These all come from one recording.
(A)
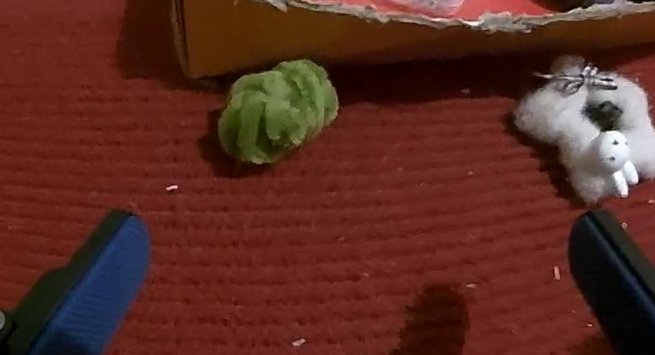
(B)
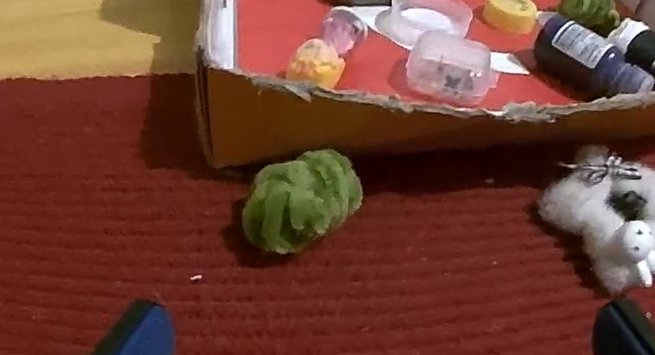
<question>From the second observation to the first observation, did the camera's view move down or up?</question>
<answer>down</answer>
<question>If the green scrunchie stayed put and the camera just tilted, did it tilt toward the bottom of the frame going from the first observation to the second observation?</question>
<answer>no</answer>
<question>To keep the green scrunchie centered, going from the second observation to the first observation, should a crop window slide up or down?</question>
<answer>up</answer>
